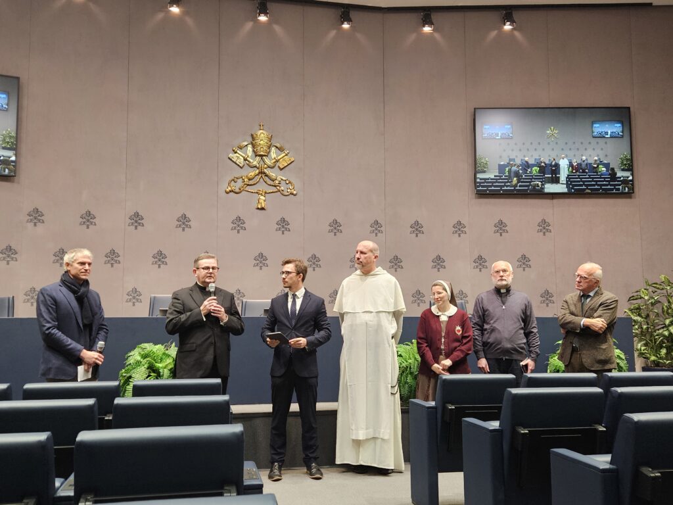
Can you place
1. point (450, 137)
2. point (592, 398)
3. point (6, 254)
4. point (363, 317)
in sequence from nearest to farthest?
point (592, 398) → point (363, 317) → point (6, 254) → point (450, 137)

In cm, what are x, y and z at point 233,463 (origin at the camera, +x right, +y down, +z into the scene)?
(-28, 57, 173)

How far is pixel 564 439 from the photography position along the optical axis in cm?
290

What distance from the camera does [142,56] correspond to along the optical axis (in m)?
8.70

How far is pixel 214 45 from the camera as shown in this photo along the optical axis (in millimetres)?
8938

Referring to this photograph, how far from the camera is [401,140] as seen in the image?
9250mm

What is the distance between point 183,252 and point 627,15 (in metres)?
7.40

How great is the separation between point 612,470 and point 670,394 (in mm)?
895

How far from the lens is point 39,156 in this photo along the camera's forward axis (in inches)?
322

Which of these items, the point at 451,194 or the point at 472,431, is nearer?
the point at 472,431

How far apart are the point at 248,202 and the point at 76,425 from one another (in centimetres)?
651

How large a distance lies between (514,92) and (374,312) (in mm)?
5513

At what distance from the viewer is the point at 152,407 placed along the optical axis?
2432 millimetres

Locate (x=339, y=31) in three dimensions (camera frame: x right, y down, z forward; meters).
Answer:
(0.04, -3.20, 9.26)

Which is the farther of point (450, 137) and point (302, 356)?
point (450, 137)

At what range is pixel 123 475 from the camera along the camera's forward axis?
5.52 ft

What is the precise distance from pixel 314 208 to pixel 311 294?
3.87 metres

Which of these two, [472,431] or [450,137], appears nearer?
[472,431]

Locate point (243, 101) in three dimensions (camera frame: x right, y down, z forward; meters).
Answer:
(-1.31, -2.13, 8.98)

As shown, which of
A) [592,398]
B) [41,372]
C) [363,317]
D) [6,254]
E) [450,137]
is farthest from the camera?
[450,137]

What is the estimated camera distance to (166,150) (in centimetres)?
867

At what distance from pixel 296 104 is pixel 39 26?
11.5 feet

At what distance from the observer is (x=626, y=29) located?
9523 millimetres
